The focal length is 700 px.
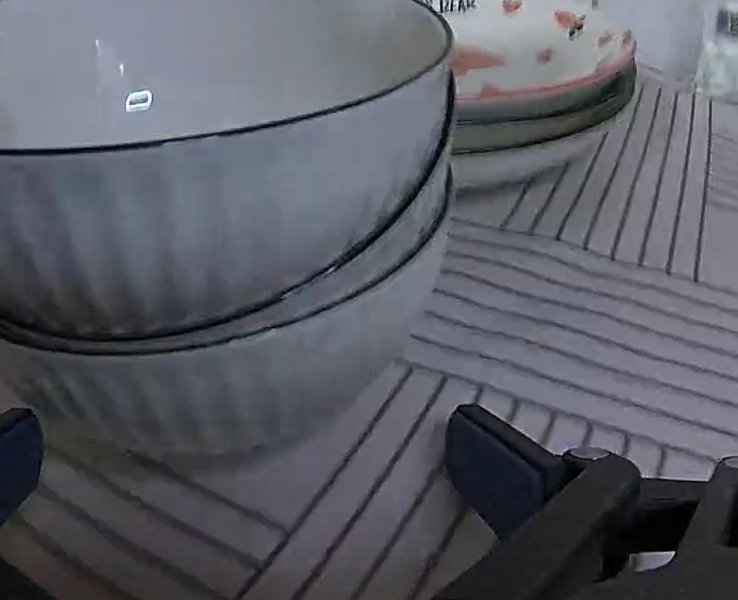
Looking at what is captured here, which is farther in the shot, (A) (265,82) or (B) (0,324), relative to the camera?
(A) (265,82)

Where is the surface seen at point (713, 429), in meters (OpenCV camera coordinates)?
(0.090, 0.034, 0.164)

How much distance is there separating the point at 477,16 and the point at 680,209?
0.542 ft

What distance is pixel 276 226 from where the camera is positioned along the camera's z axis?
0.311 feet

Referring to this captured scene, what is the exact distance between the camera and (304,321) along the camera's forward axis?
0.361 ft

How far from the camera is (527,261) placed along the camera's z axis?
0.746 feet

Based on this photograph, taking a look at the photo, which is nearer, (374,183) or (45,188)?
(45,188)

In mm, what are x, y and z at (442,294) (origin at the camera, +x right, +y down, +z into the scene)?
(22, -2, 212)

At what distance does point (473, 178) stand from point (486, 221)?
1.8cm

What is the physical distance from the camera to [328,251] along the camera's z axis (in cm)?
10.5

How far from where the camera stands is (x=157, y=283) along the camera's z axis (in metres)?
0.095

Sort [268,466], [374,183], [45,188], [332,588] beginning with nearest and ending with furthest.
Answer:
1. [45,188]
2. [374,183]
3. [332,588]
4. [268,466]

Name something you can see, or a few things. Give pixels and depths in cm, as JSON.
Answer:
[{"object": "stacked bowls", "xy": [176, 189], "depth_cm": 8.4}]

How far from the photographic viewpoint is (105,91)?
168 mm

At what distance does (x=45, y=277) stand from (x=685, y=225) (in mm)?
226

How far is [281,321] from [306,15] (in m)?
0.090

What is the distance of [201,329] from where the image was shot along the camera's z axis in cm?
10.6

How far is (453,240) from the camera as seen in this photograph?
0.238 meters
